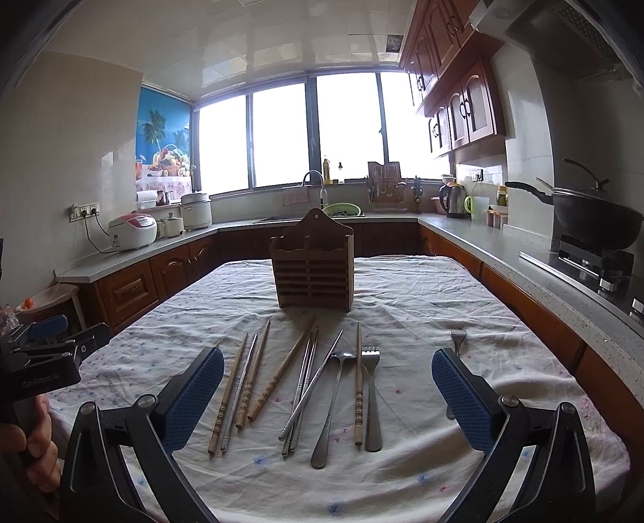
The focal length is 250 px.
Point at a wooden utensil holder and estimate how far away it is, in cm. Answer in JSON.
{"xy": [312, 258], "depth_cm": 43.9}
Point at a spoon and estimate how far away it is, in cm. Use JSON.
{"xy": [318, 458], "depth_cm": 17.5}
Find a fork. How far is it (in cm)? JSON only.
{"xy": [370, 356], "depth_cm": 29.8}
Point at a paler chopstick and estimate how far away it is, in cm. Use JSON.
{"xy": [276, 378], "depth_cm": 28.0}
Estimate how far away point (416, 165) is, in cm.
205.7
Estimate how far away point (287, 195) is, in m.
2.120
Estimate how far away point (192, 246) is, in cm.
144.2
